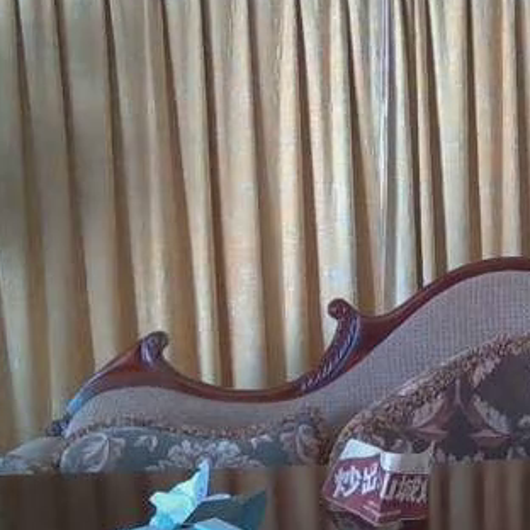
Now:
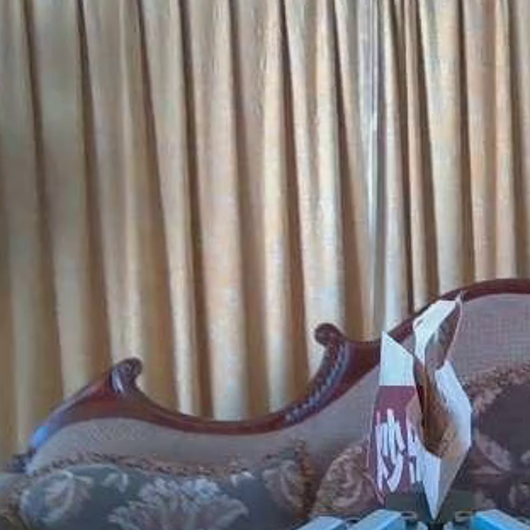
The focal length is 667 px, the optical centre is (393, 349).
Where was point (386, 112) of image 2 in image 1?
[397, 99]
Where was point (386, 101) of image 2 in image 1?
[396, 87]
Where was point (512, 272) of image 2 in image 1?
[516, 251]
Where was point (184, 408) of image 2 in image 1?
[206, 378]
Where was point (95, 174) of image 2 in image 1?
[122, 159]
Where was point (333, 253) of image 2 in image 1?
[346, 234]
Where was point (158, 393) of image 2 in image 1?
[183, 364]
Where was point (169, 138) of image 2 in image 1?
[190, 124]
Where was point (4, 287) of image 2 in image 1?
[38, 267]
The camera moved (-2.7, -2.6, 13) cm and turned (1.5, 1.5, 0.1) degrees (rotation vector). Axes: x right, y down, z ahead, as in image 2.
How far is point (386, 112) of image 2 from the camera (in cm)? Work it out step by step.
Same point in image 1: (397, 99)
Lens distortion: small
Corrected for the turn = (397, 99) rotated by (-1.5, -1.5, -0.1) degrees = (379, 119)
Parallax in x = 379 - 386 = -7 px, too small to triangulate
Depth: about 234.5 cm
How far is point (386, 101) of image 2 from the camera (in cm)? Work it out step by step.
Same point in image 1: (396, 87)
Lens distortion: small
Corrected for the turn = (396, 87) rotated by (-1.5, -1.5, -0.1) degrees = (378, 107)
Parallax in x = 378 - 386 = -8 px, too small to triangulate
Depth: about 234.3 cm
